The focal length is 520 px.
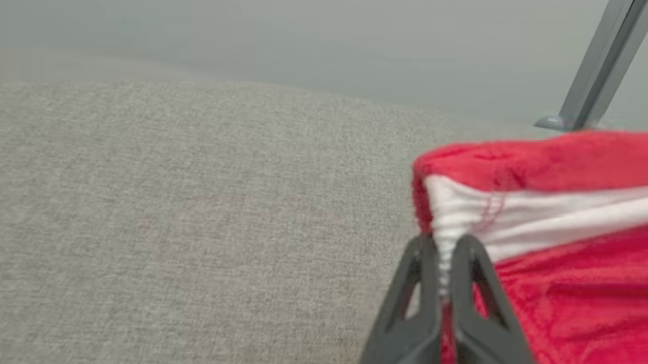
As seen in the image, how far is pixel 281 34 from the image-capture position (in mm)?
590

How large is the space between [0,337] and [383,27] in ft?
1.582

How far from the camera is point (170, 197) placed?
22.9cm

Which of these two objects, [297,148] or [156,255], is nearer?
[156,255]

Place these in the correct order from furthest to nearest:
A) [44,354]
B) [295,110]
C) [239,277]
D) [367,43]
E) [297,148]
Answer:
[367,43] > [295,110] > [297,148] > [239,277] > [44,354]

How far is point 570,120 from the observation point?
619 millimetres

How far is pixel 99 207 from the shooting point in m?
0.221

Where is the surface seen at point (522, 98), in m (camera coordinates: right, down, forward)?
(0.240, -0.105, 0.610)

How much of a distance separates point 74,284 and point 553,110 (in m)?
0.575

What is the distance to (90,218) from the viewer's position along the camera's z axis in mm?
216

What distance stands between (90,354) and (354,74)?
486 mm

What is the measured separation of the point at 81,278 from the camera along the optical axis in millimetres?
192

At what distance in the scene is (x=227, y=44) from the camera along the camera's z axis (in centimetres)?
60.5

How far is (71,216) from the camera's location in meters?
0.216

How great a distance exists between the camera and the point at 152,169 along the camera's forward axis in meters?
0.244

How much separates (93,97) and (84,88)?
1.2 centimetres

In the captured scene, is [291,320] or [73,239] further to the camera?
[73,239]

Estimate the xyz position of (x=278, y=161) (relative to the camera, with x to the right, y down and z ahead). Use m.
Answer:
(-0.020, -0.009, 0.261)

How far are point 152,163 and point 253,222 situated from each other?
58 millimetres

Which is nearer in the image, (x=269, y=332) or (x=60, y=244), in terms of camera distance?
(x=269, y=332)

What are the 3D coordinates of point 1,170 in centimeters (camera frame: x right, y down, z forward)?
(-12.2, -0.4, 23.5)

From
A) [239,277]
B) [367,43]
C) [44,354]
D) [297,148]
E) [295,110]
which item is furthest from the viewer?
[367,43]

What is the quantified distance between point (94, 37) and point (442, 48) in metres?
0.362
